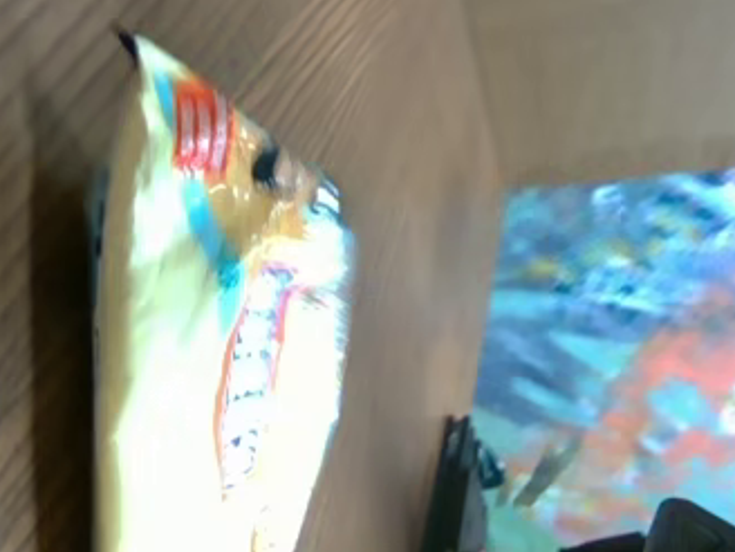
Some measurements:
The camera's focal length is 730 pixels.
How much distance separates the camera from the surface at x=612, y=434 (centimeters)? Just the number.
119.9
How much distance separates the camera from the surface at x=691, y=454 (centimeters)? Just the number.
118.2
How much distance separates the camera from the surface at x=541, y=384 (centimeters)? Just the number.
116.9
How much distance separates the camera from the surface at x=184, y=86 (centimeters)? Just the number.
22.1
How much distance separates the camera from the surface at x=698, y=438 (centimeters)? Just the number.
116.0
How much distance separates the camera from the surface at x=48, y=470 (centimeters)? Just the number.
21.6
